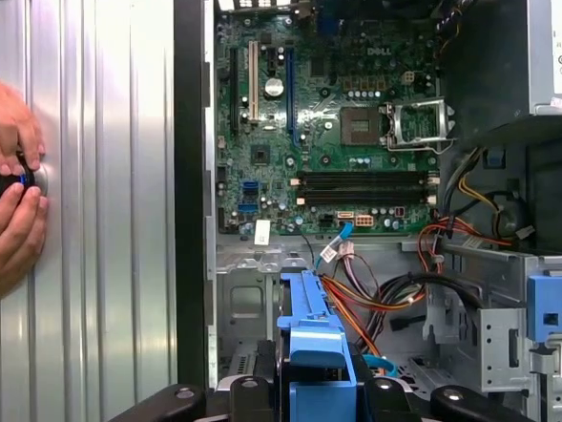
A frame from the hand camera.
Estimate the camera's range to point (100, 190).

about 16.9in

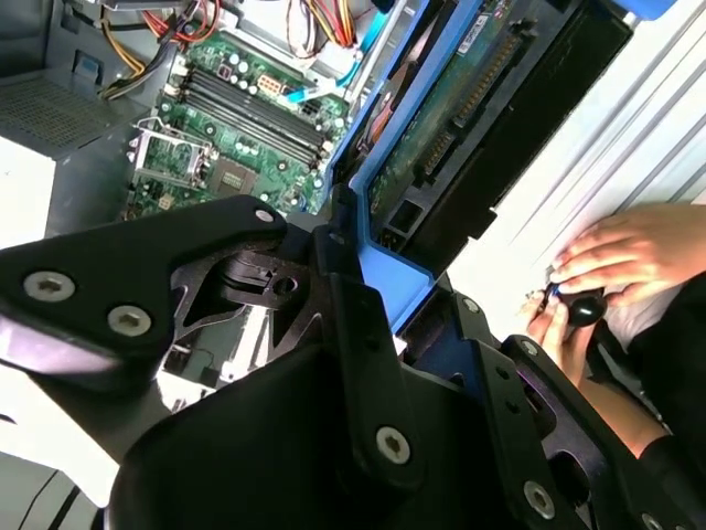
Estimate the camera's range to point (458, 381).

about 4.1in

